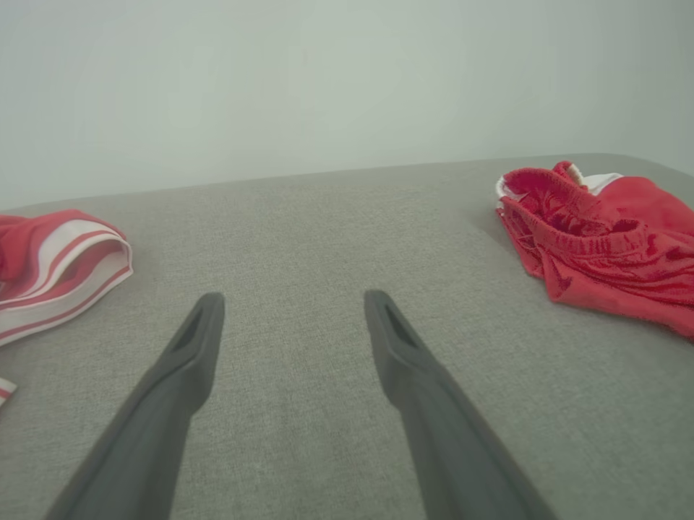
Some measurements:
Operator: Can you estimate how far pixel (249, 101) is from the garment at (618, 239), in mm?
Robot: 474 mm
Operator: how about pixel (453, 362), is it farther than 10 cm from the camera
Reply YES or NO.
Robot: YES
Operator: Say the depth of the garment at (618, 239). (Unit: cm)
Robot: 25.8 cm
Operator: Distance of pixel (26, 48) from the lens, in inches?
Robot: 15.3 in
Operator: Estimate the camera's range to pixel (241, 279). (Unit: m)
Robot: 0.255 m
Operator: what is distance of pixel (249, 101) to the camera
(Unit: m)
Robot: 0.522 m
